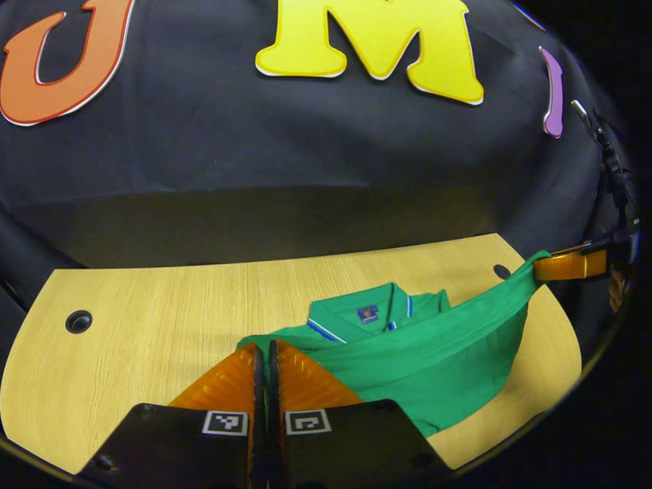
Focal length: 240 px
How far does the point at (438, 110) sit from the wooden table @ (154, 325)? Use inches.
20.9 inches

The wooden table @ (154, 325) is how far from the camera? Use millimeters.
261 millimeters

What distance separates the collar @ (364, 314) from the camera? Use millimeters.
330 millimeters

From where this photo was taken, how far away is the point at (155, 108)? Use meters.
0.162 meters

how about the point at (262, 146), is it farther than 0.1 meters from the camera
Yes

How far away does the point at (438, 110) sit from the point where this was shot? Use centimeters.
23.6 centimeters

